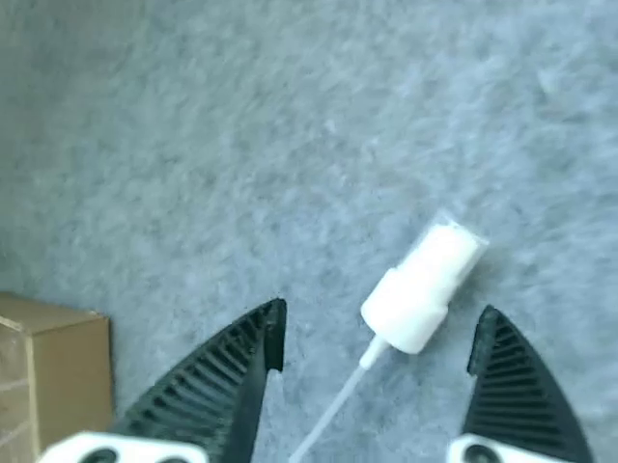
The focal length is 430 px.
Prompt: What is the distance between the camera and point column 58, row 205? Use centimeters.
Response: 26

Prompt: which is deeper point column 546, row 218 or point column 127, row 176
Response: point column 127, row 176

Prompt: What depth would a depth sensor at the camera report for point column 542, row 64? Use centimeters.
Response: 12

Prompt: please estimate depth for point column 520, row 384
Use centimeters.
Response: 10

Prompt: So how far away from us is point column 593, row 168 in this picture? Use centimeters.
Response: 12

